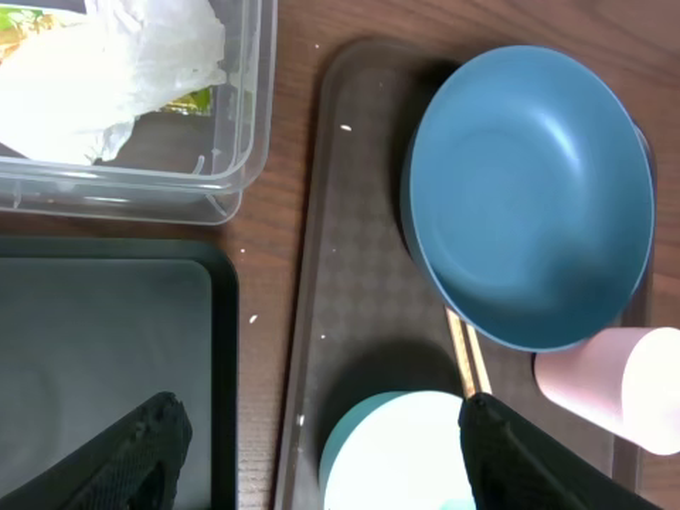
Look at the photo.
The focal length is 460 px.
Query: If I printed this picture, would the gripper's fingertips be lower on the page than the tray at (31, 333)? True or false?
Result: True
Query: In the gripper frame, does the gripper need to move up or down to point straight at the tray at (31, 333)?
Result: Down
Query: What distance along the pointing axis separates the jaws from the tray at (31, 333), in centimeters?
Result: 13.3 cm
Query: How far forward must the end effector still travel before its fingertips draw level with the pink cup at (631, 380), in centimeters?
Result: 13.7 cm
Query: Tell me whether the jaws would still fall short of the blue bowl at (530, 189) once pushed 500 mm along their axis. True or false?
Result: False
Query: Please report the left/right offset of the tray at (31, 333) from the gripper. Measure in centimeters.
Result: 15.6 cm left
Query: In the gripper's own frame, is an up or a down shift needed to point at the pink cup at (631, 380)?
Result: Down
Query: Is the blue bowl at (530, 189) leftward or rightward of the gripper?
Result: Right
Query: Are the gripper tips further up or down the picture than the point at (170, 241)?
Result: Down
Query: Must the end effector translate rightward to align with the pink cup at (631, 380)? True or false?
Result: True
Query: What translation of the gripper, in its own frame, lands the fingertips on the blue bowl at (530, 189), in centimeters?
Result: 16.3 cm right, 3.8 cm down and 27.3 cm forward
